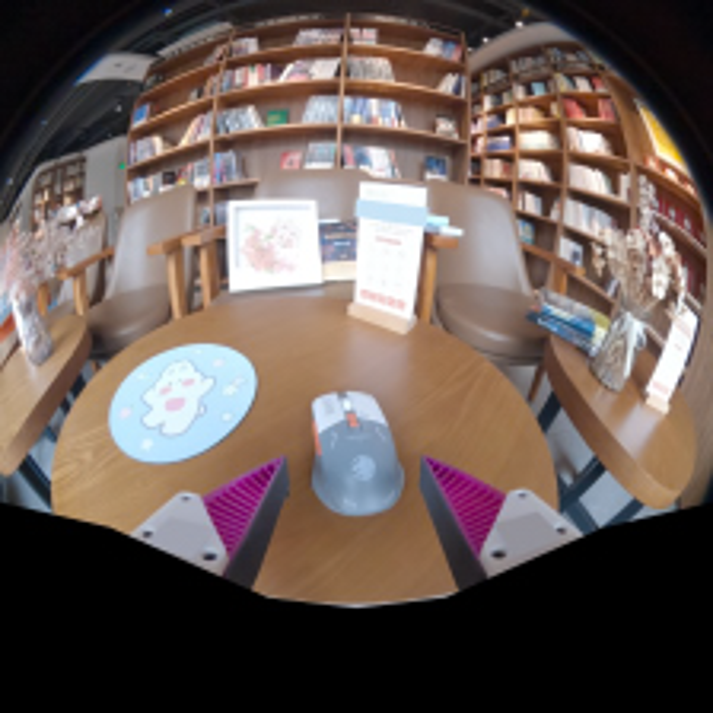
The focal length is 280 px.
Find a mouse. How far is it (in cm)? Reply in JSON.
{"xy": [358, 469], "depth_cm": 18.2}
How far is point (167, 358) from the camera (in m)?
0.326
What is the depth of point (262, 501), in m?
0.104
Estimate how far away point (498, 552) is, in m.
0.063
